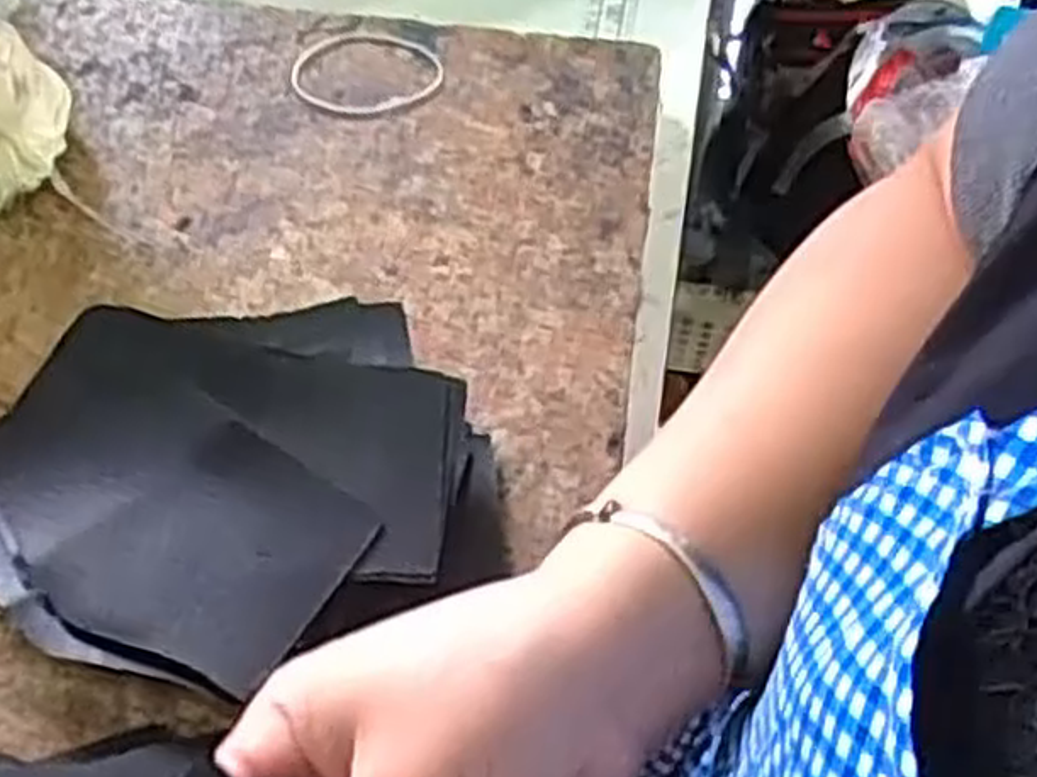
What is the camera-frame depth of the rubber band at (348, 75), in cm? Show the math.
Edge pixels: (287, 74), (446, 74)
Physical size across the line of sight ≈ 6.8 cm
Apparent size = 446 - 287 = 159 px
Focal length ≈ 1220 px
Distance = focal length × physical size / apparent size = 1220 × 6.8 / 159 = 52.2 cm
